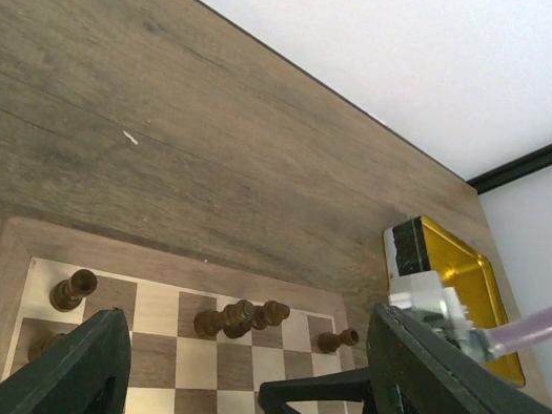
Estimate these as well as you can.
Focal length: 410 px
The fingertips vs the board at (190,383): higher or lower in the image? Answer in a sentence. In the image, the fingertips appear higher than the board at (190,383).
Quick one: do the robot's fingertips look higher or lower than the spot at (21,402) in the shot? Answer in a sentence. In the shot, the robot's fingertips appear higher than the spot at (21,402).
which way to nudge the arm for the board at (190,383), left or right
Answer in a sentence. To bring the tool in line with the board at (190,383), nudge it left.
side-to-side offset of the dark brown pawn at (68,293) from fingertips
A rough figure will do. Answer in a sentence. To line the gripper up with the dark brown pawn at (68,293), it needs to move 9 cm to the left.
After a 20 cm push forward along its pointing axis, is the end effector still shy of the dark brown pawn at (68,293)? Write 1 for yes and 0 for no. 0
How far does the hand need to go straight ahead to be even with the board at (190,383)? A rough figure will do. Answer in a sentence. To be level with the board at (190,383), the gripper must still advance 11 cm.
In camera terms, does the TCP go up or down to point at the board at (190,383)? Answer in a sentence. As shown by the wrist cam, the gripper reaches the board at (190,383) in aim by moving down.
